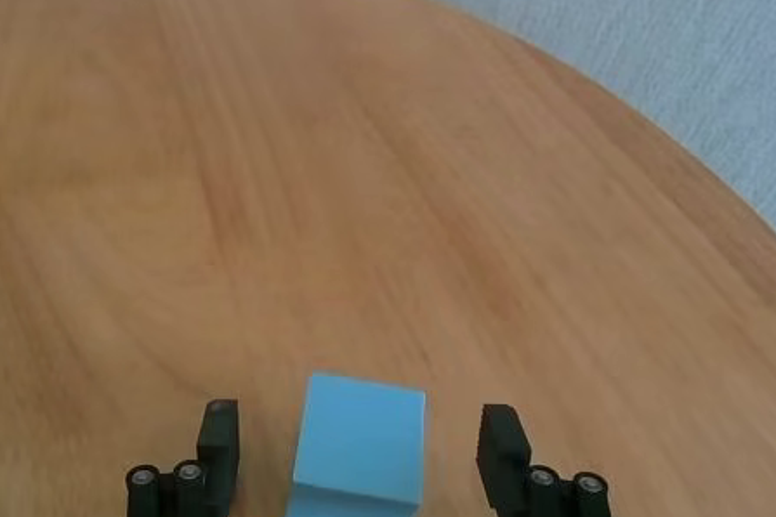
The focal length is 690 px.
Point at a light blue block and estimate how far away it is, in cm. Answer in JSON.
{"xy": [356, 457], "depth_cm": 16.0}
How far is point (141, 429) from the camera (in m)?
0.191
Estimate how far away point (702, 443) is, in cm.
20.9
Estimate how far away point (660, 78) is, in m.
0.436
